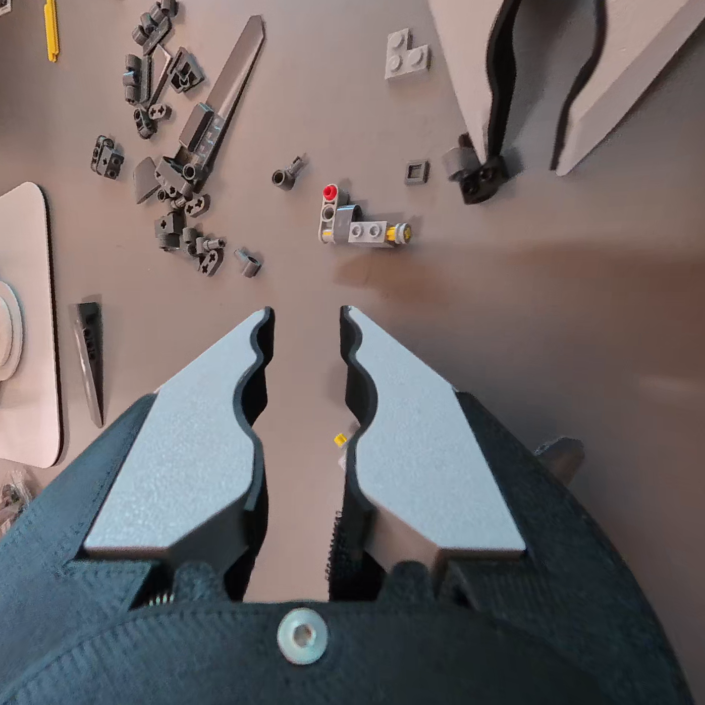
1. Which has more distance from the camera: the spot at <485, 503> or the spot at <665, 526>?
spot at <665, 526>
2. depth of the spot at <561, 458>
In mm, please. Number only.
129
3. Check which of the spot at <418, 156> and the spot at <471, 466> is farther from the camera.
spot at <418, 156>
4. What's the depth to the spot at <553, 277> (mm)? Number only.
141
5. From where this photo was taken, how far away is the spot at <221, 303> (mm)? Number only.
208
